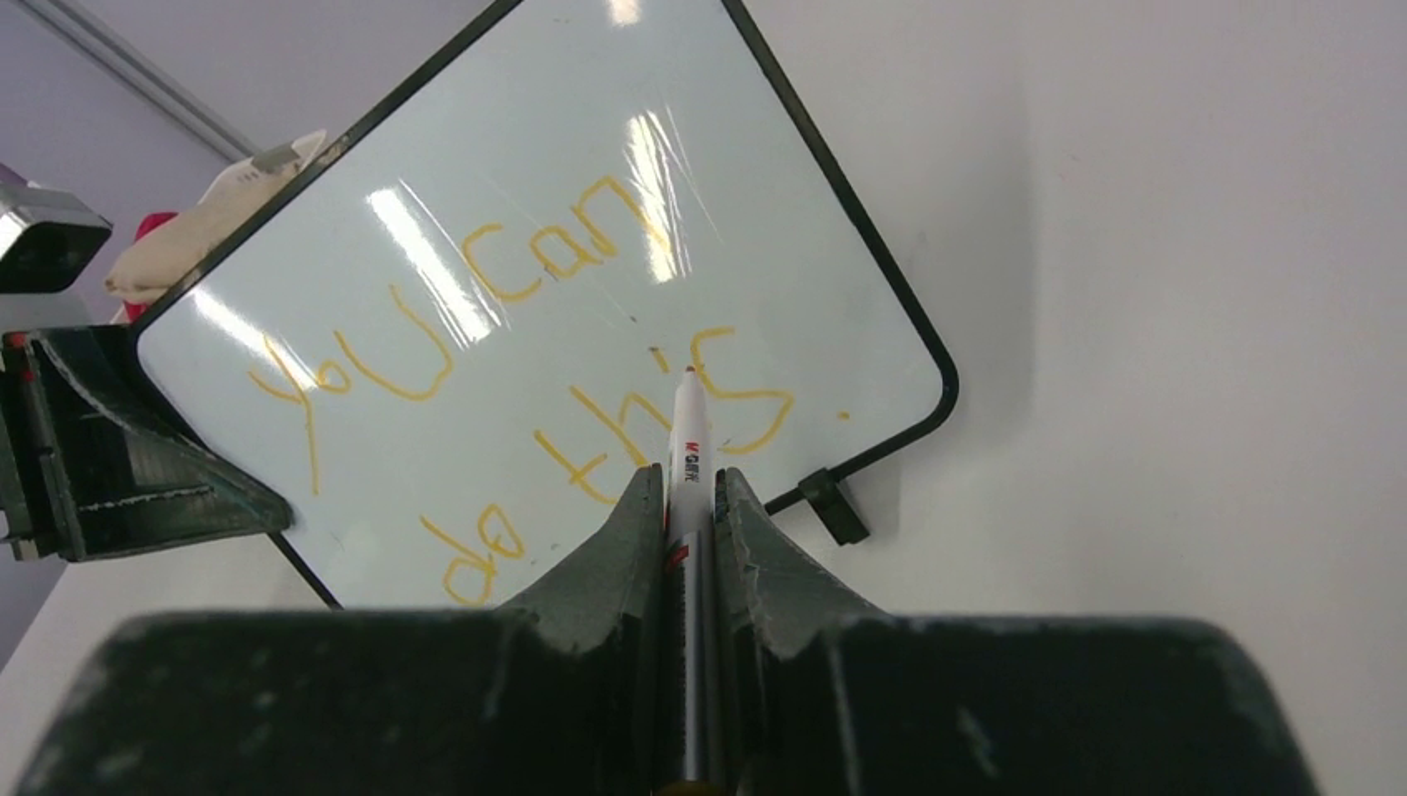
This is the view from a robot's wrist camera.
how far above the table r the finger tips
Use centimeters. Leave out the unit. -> 15.9
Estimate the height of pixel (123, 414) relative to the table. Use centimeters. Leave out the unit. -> 17.2
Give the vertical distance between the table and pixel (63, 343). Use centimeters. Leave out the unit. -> 20.1
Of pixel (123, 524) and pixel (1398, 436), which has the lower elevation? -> pixel (1398, 436)
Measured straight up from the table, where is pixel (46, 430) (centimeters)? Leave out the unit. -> 18.7
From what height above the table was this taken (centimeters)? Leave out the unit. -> 27.5
